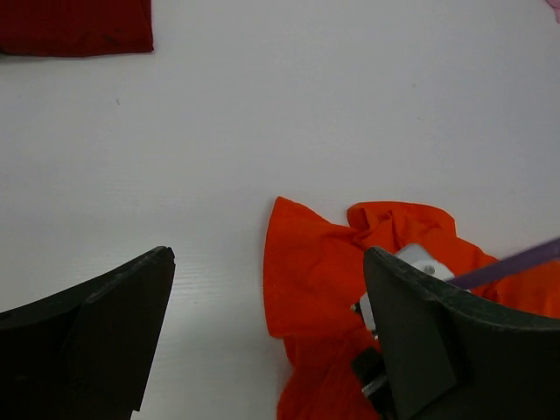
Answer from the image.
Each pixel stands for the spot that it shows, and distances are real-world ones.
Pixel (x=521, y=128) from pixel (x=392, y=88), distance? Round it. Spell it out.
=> Nineteen centimetres.
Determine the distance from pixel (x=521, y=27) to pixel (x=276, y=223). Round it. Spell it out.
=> Fifty-two centimetres.
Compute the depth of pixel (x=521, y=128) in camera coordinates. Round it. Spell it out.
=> Forty-seven centimetres.
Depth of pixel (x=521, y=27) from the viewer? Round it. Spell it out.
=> Fifty-three centimetres.
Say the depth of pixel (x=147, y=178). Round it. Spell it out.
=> Thirty-four centimetres.
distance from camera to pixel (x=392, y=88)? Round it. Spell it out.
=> Forty-four centimetres.
